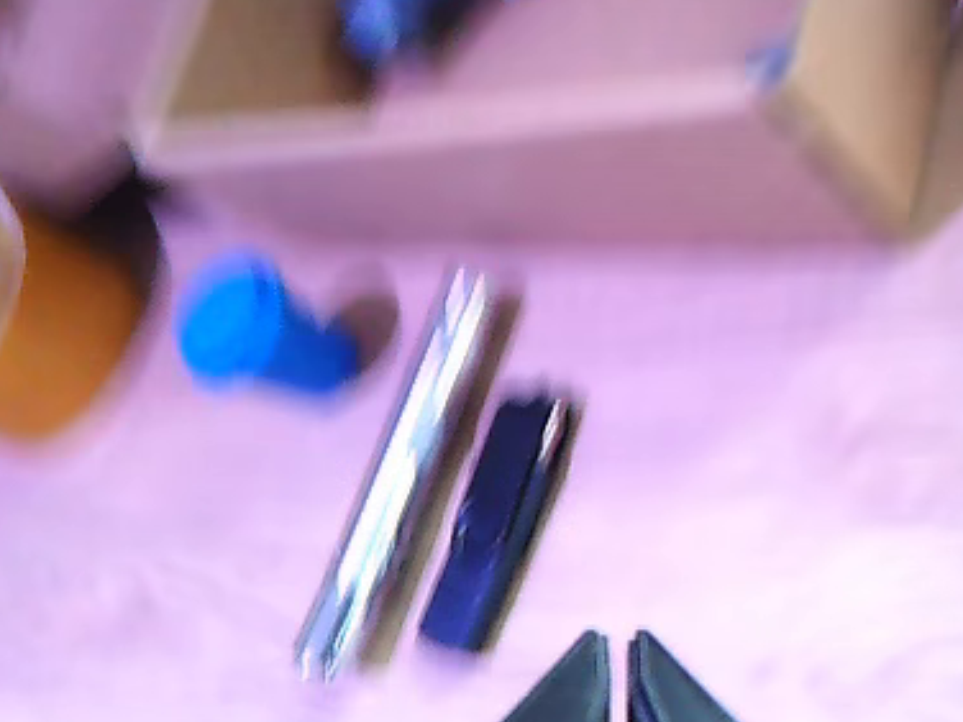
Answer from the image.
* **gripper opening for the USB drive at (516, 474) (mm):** 20
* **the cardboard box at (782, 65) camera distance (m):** 0.203
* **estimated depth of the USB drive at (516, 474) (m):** 0.287
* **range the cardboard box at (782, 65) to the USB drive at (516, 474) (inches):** 4.9
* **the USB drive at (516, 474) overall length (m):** 0.066
